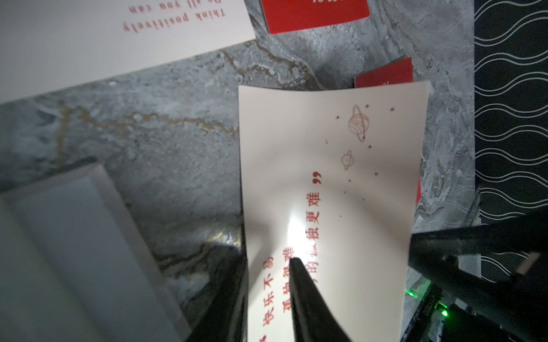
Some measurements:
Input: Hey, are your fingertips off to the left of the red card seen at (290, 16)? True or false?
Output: true
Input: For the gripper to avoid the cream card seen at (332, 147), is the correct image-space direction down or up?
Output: down
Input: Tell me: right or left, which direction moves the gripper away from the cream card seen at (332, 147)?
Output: left
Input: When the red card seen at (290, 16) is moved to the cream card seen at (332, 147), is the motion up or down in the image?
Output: down
